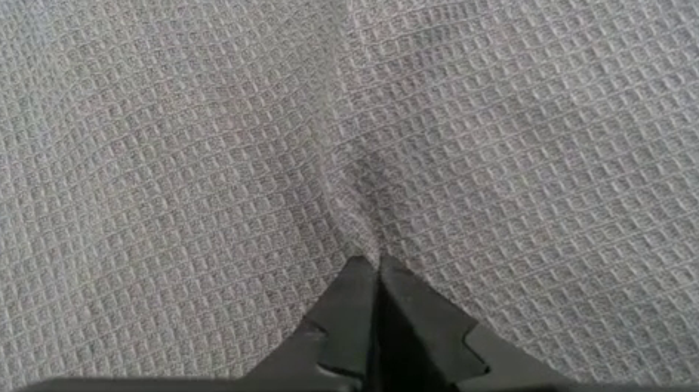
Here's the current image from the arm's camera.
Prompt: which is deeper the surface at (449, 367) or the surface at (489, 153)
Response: The surface at (489, 153).

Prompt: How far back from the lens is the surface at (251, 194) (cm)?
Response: 10.5 centimetres.

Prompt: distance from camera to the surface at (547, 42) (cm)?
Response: 10.5 centimetres.

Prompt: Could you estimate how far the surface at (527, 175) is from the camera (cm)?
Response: 10.1 centimetres.

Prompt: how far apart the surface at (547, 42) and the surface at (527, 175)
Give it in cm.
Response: 3.0 centimetres.

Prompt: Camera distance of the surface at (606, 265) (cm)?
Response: 9.7 centimetres.

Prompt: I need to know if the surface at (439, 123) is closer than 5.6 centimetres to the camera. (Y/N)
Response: N.

